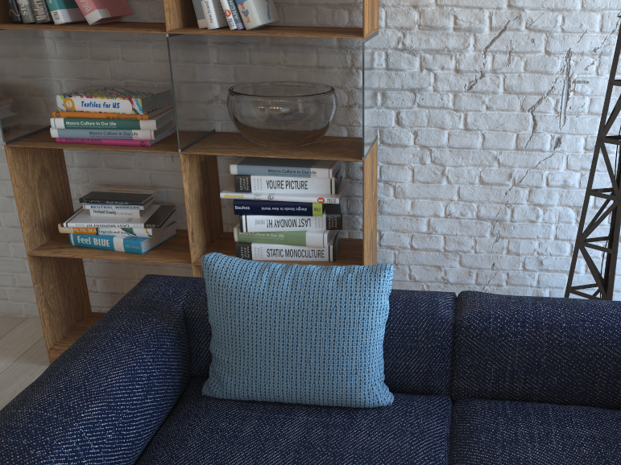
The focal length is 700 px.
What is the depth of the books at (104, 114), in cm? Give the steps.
Opposite edges: (52, 116), (172, 108)
Physical size ≈ 45.5 cm
Size in pixels = sqrt((172 - 52)^2 + (116 - 108)^2) = 120 px
Depth = focal length * physical size / size in pixels = 700 * 45.5 / 120 = 265.4 cm
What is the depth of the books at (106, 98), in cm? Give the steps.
Opposite edges: (56, 97), (171, 102)
Physical size ≈ 43.3 cm
Size in pixels = sqrt((171 - 56)^2 + (102 - 97)^2) = 115 px
Depth = focal length * physical size / size in pixels = 700 * 43.3 / 115 = 263.6 cm
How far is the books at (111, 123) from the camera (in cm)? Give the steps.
Opposite edges: (51, 126), (173, 117)
Physical size ≈ 46.0 cm
Size in pixels = sqrt((173 - 51)^2 + (126 - 117)^2) = 122 px
Depth = focal length * physical size / size in pixels = 700 * 46.0 / 122 = 263.9 cm
